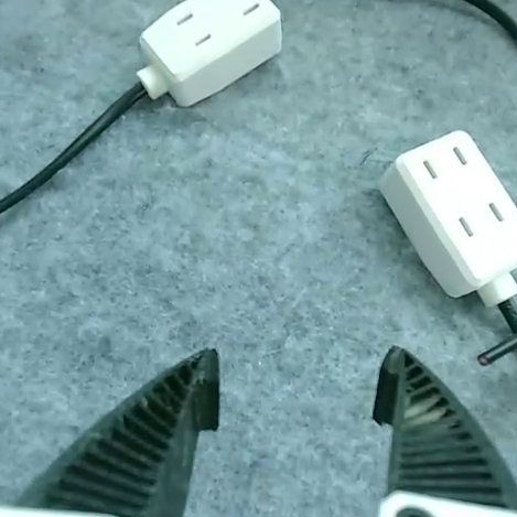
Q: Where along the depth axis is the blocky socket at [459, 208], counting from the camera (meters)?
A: ~0.161 meters.
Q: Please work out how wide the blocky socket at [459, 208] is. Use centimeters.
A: ~3.4 centimeters.
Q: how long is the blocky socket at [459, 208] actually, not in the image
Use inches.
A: ~2.3 inches.
